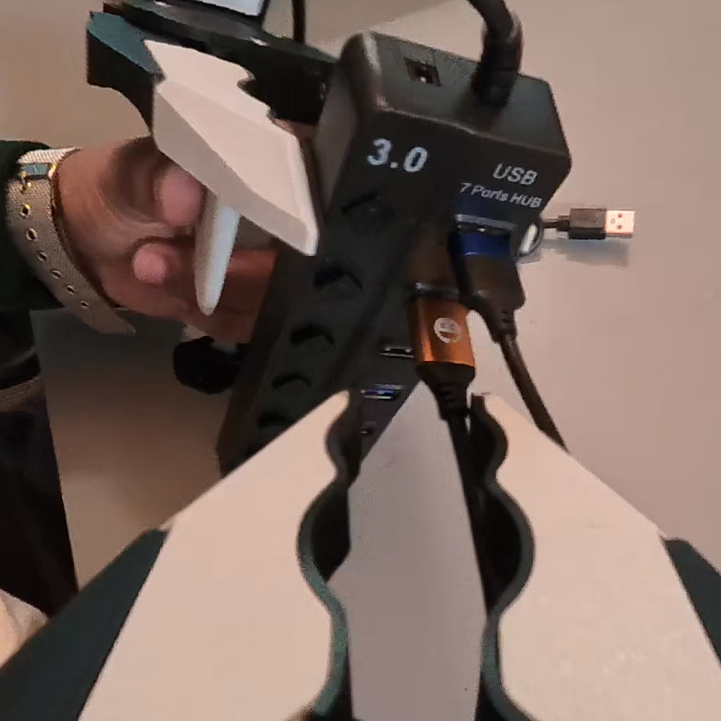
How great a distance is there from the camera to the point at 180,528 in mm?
94

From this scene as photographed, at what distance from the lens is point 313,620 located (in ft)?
0.254

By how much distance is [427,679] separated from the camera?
0.809 ft

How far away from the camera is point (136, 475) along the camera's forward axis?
304 mm

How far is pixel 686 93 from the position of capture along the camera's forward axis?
38.5 cm

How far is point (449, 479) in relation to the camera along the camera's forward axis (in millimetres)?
287

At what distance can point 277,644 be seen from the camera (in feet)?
0.244
